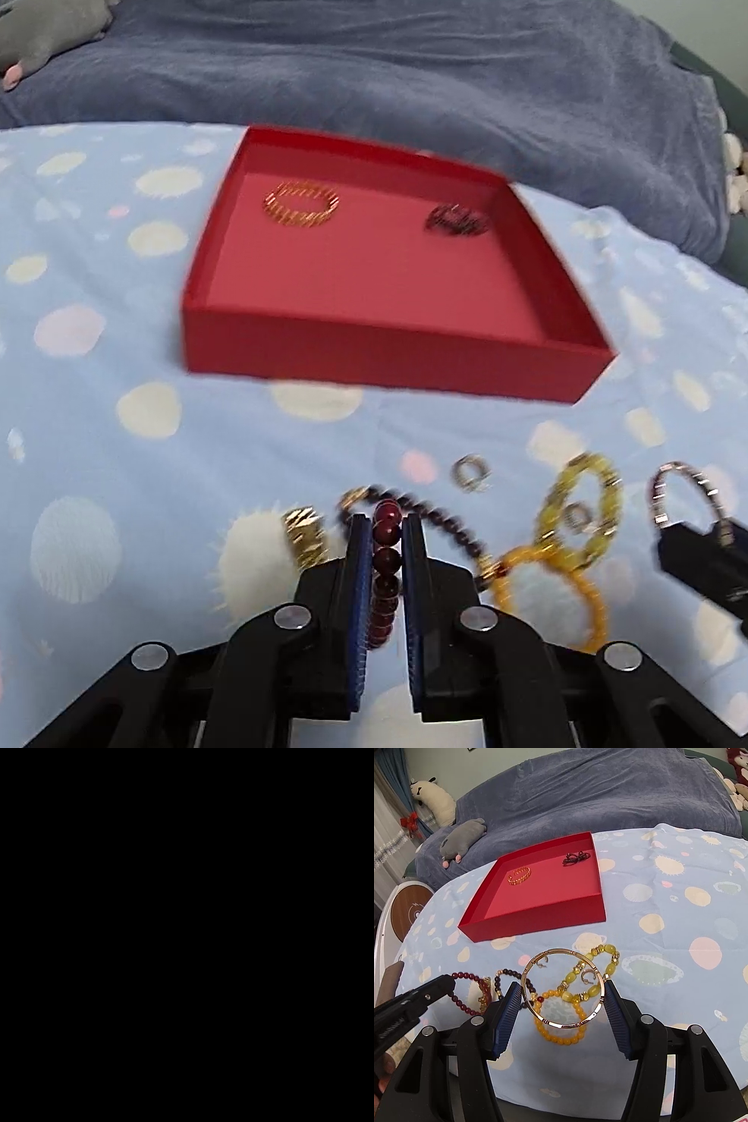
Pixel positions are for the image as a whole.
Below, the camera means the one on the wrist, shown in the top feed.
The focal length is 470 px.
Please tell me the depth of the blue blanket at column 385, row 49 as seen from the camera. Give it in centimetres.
98.5 cm
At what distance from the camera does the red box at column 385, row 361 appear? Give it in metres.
0.237 m
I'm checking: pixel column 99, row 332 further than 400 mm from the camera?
no
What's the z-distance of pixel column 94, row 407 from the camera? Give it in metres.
0.204 m
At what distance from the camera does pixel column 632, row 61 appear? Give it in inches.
43.3 in
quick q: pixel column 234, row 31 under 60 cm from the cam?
no
